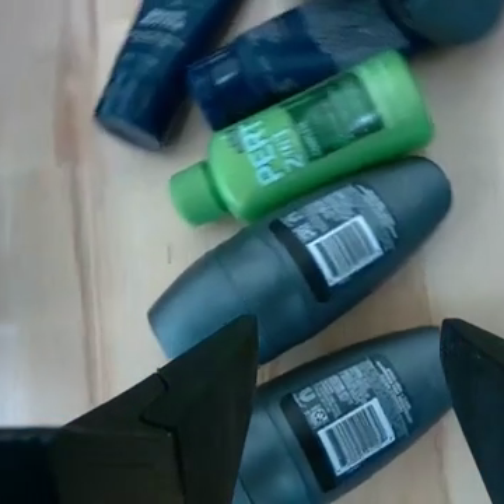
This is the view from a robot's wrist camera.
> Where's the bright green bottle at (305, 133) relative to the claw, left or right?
left
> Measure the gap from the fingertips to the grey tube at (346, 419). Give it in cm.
4.3
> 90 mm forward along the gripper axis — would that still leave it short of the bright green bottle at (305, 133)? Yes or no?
No.
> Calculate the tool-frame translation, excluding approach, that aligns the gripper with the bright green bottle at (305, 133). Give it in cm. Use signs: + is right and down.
-1.1, -4.2
